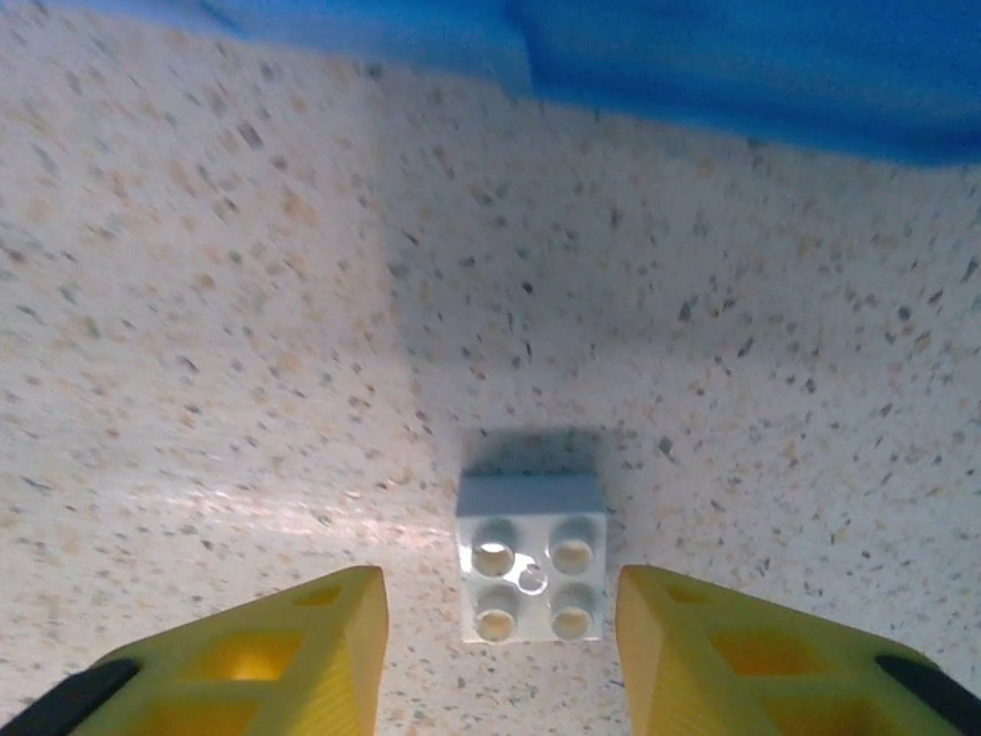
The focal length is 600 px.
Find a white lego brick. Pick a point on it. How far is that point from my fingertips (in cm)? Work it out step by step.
Where the fingertips would meet: at (501, 597), depth ≈ 9.3 cm
White lego brick: at (529, 529), depth ≈ 12.3 cm
Ahead = object depth − fingertip depth = 12.3 − 9.3 = 3.0 cm
Right of the fingertips ≈ 0.6 cm
Down from the fingertips ≈ -0.3 cm
Straight-line distance = √(ahead² + right² + down²) = √(3.0² + 0.6² + (-0.3)²) = 3.1 cm
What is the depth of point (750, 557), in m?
0.147
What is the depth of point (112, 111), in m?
0.120
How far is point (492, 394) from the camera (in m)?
0.136
